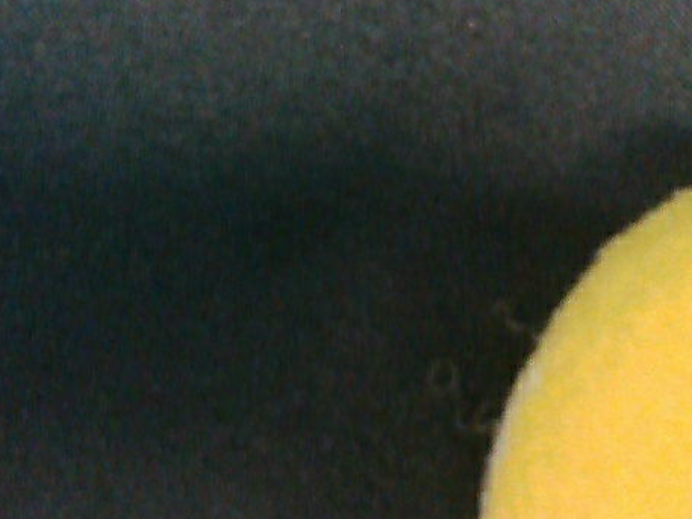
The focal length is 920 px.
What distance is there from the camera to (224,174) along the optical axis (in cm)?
10.9

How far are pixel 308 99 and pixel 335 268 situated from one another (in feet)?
0.066

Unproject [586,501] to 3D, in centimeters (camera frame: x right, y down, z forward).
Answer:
(1.7, 1.7, 6.3)

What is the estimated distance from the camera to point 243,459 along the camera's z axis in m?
0.108

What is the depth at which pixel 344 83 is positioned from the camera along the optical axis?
109 millimetres

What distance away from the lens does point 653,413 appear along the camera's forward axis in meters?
0.061

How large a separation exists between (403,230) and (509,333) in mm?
17

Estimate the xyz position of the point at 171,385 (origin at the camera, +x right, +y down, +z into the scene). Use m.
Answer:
(-0.021, 0.015, 0.109)

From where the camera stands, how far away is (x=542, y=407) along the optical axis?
73 mm

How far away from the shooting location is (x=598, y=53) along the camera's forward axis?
0.108 m

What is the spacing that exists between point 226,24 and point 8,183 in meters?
0.032

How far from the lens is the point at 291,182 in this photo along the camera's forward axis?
0.109 meters

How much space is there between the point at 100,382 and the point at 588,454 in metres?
0.064

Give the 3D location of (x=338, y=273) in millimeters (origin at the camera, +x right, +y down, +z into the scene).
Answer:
(-1, 2, 108)

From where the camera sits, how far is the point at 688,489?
0.189ft

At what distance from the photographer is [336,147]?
109mm
